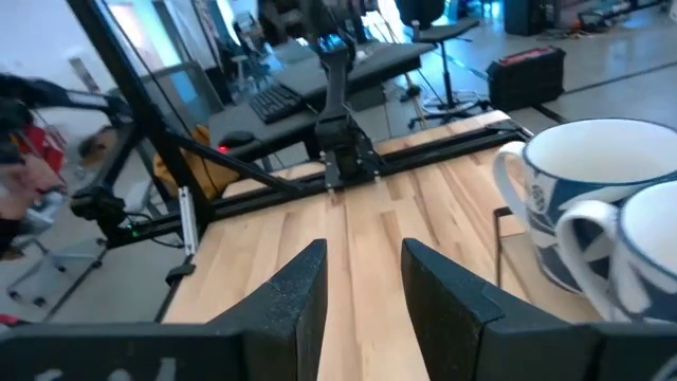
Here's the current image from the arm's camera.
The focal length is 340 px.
The distance from the fingertips to the blue mug near x=596, y=159 is 200 millimetres.
Moving straight along its axis, the tool tip reaches the level of the handle near x=598, y=212 after 70 millimetres.
In this image, the handle near x=598, y=212 sits on the gripper's right.
